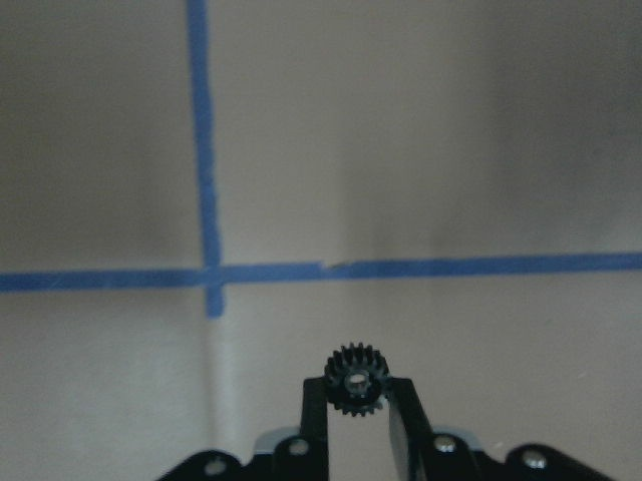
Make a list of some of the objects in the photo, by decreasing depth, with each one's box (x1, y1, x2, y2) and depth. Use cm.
1. blue tape: [222, 253, 642, 284], 24.0 cm
2. blue tape: [0, 270, 212, 292], 23.2 cm
3. blue tape: [188, 0, 223, 317], 22.7 cm

